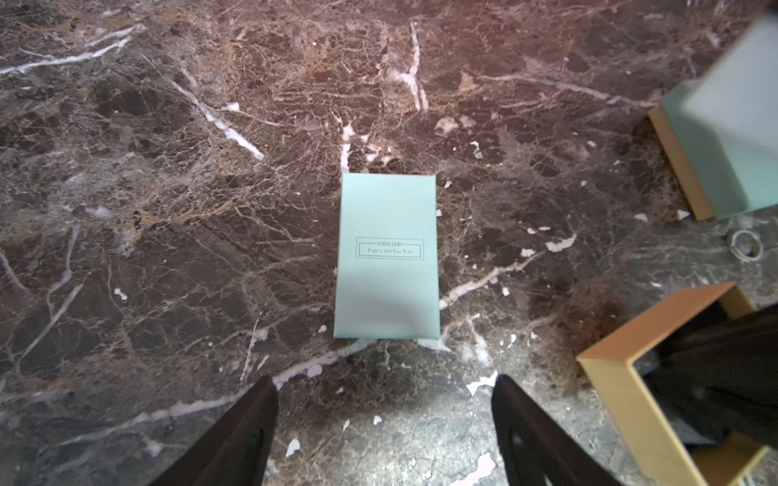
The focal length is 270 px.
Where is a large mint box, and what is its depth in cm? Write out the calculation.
Location: (387, 297)
Endpoints: (386, 338), (390, 174)
Size in the image = sqrt((390 - 386)^2 + (338 - 174)^2) = 164 px
Actual size ≈ 7.9 cm
Distance from the camera = focal length * actual size / size in the image = 270 * 7.9 / 164 = 13.0 cm
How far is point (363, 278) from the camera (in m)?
0.136
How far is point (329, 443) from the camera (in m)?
0.144
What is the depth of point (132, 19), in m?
0.197
